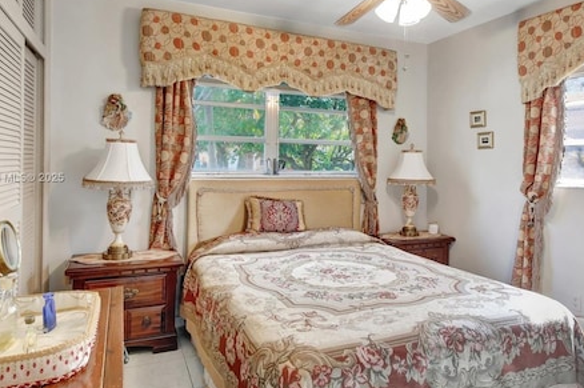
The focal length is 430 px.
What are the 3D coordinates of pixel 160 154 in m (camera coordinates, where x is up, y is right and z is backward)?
(0.31, -1.01, -3.38)

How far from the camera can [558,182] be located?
121 inches

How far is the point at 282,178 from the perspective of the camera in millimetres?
3836

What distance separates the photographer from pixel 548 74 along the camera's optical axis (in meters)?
3.01

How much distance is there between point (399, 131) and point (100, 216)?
280 cm

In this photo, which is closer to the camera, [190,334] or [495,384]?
[495,384]

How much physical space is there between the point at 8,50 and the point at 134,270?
4.93 feet

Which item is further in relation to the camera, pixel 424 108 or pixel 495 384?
pixel 424 108

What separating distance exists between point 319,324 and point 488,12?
303 cm

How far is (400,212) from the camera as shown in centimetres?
430

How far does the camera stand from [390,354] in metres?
1.61

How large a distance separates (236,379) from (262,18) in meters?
2.94

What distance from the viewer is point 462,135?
396 centimetres

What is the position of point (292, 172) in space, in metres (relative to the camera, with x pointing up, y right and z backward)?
(0.20, 0.01, -3.98)

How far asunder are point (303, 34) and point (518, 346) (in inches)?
121

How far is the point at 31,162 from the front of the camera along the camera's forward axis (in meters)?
2.84

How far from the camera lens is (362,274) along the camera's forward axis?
8.43 ft

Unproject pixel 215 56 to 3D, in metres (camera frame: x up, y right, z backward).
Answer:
(1.10, -0.61, -3.44)

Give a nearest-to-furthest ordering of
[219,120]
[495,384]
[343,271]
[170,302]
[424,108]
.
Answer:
1. [495,384]
2. [343,271]
3. [170,302]
4. [219,120]
5. [424,108]

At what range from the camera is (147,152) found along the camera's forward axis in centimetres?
342

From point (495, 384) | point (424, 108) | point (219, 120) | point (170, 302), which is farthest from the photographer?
point (424, 108)

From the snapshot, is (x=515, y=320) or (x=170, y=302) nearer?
(x=515, y=320)

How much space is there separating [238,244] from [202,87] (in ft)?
4.48
